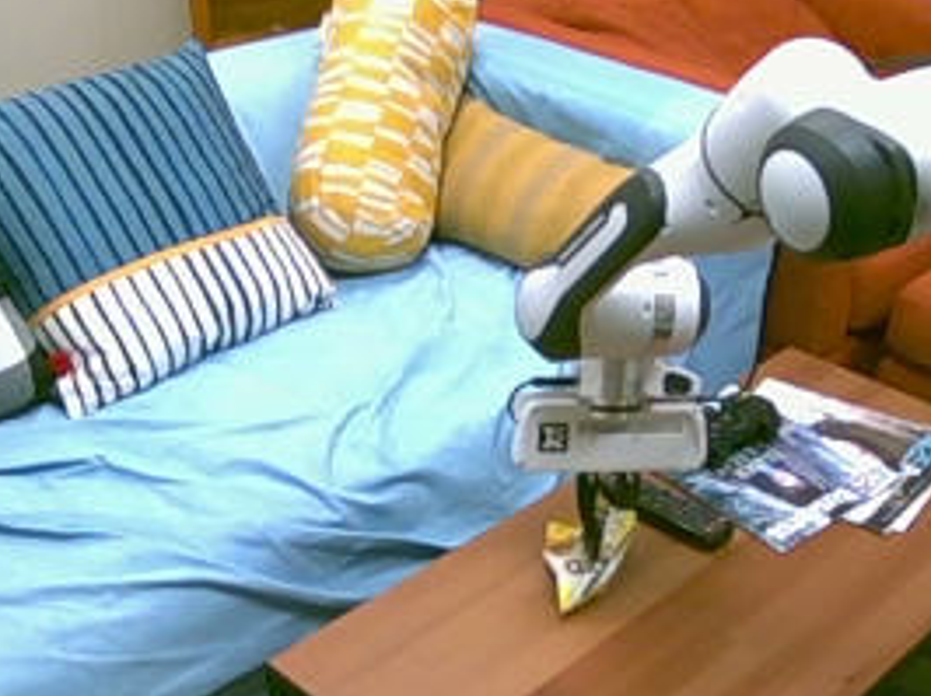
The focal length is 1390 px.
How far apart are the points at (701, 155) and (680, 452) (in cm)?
40.7
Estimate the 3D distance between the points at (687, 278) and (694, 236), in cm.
17.0
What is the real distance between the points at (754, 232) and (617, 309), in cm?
18.5
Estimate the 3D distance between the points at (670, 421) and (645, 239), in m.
0.329
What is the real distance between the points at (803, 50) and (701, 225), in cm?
16.1
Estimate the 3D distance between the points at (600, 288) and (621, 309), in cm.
7.1
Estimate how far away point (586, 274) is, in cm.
119.3
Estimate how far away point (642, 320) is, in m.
1.266
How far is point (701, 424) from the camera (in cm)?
142.4
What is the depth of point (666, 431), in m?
1.424
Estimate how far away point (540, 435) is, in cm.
140.0
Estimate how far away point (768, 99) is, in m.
1.015
